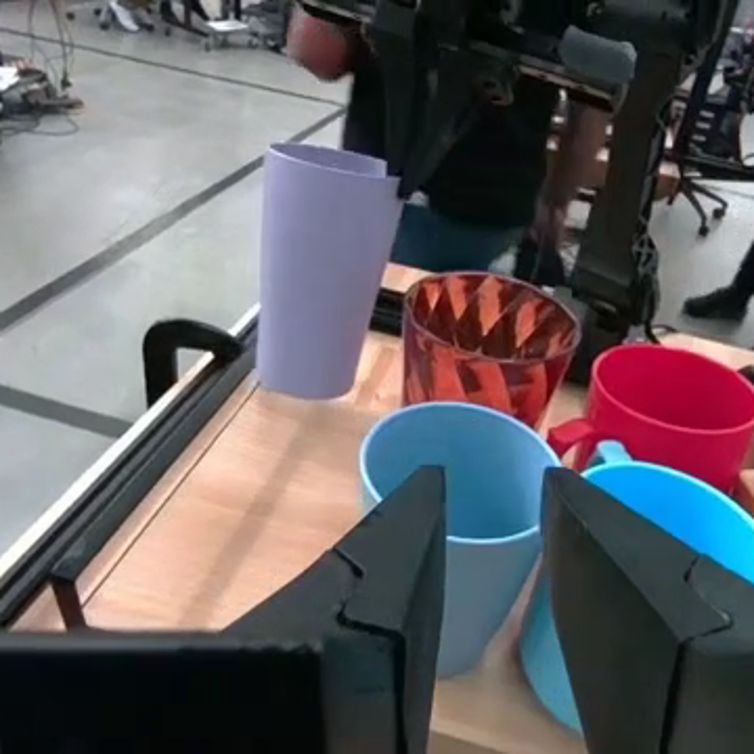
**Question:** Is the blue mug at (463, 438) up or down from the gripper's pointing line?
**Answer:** down

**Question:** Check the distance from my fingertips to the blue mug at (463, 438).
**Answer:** about 18.5 cm

